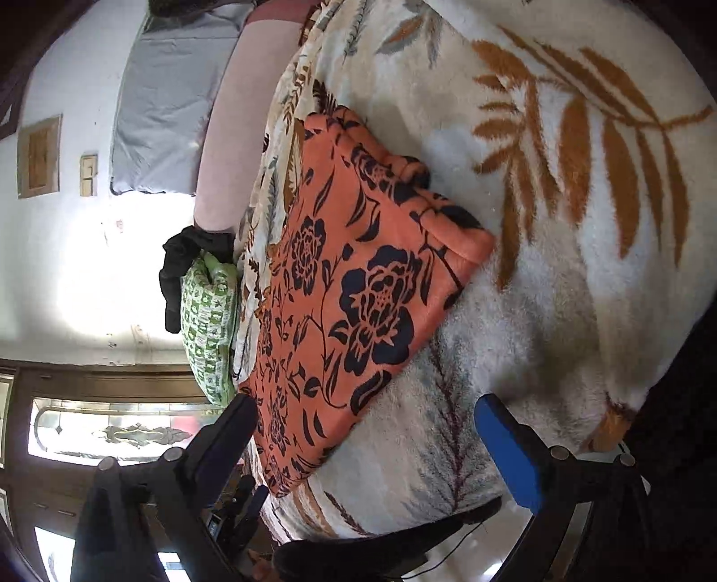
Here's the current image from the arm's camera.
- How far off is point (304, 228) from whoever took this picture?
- It's roughly 24.6 centimetres from the lens.
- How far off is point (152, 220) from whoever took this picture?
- It's roughly 76.0 centimetres from the lens.
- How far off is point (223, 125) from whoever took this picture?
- It's roughly 49.8 centimetres from the lens.
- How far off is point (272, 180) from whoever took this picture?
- It's roughly 47.6 centimetres from the lens.
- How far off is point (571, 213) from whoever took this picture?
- It's roughly 7.2 centimetres from the lens.
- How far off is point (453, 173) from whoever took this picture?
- It's roughly 11.9 centimetres from the lens.
